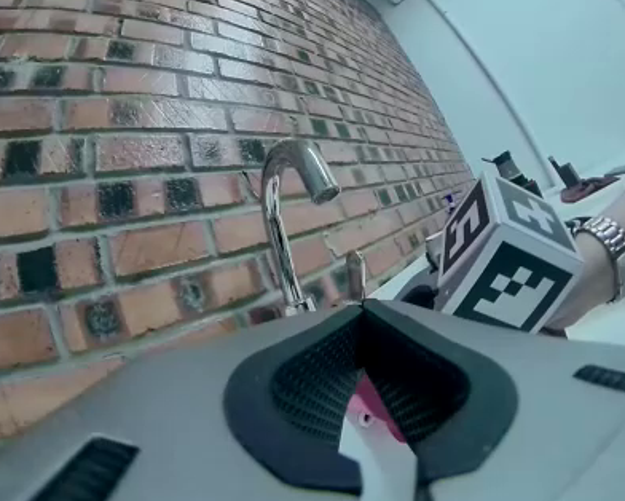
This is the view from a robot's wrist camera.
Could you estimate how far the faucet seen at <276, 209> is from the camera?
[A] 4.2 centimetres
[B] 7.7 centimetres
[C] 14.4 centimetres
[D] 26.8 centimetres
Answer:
D
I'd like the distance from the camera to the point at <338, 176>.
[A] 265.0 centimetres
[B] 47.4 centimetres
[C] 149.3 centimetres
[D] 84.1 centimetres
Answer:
B
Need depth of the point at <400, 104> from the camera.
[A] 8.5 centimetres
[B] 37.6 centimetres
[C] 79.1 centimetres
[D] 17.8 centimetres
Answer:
C
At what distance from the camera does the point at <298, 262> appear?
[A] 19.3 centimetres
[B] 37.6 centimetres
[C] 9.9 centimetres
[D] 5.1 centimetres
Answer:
B
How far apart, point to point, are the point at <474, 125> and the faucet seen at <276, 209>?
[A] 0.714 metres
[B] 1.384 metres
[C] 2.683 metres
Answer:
B
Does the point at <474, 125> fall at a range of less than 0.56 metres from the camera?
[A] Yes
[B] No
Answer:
B
